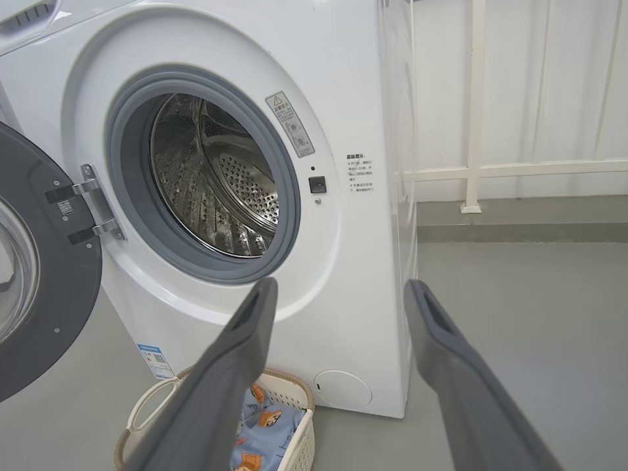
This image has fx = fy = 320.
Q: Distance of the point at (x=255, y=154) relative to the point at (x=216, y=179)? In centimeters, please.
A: Straight line: 15.8 centimeters.
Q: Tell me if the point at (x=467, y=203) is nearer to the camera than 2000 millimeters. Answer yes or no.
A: Yes.
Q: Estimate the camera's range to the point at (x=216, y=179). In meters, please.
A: The point at (x=216, y=179) sits about 0.845 meters away.
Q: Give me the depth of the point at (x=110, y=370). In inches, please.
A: 32.5 inches from the camera.
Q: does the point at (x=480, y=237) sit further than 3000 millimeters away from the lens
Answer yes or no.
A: No.
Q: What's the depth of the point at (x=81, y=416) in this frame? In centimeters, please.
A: It's roughly 70.3 centimeters from the lens.
